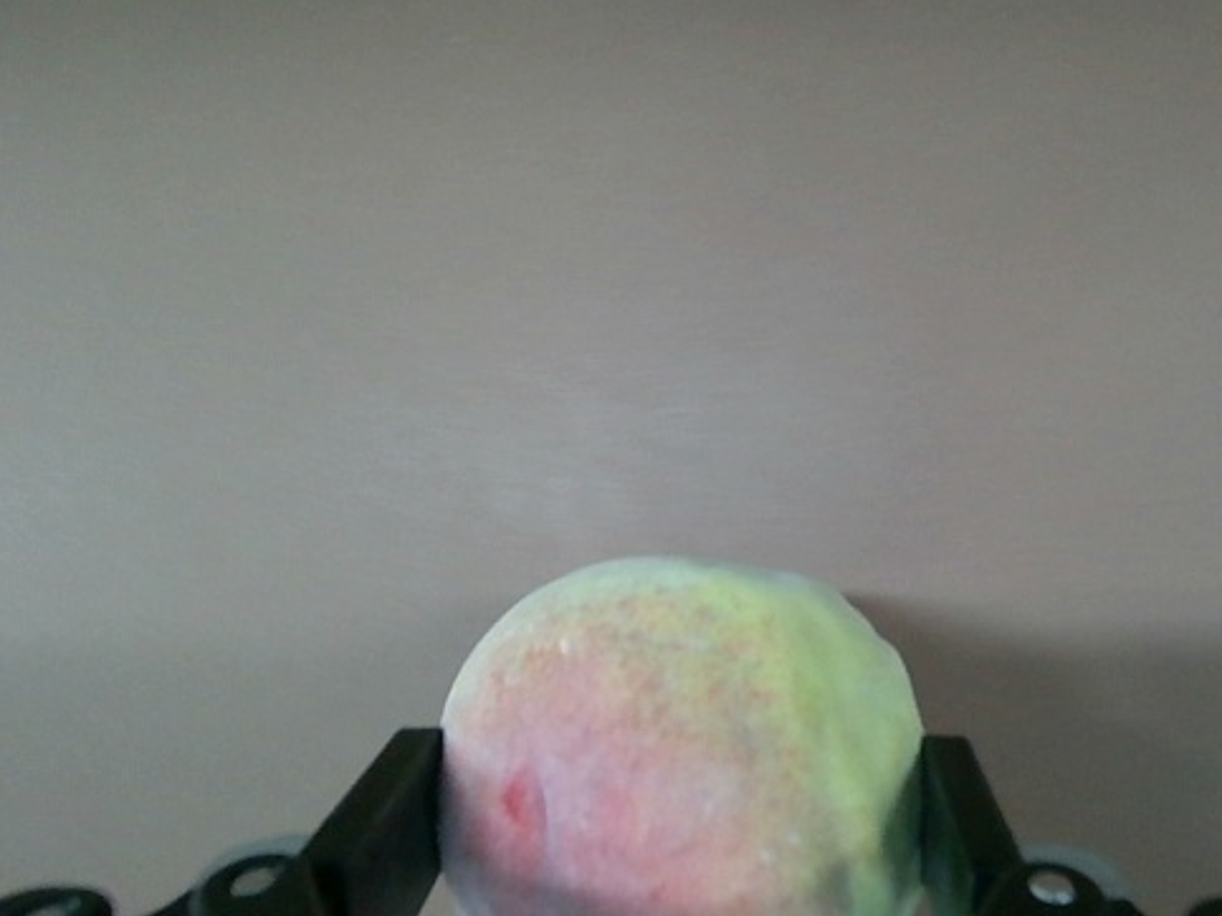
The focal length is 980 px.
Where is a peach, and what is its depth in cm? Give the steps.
Position in the image: (679, 790)
Opposite edges: (444, 786), (914, 786)
Span in the image = 914 - 444 = 470 px
Physical span ≈ 7.0 cm
Distance from the camera = focal length × physical span / span in the image = 980 × 7.0 / 470 = 14.6 cm
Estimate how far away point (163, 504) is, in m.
0.26
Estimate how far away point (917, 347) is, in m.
0.23
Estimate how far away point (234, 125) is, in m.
0.27
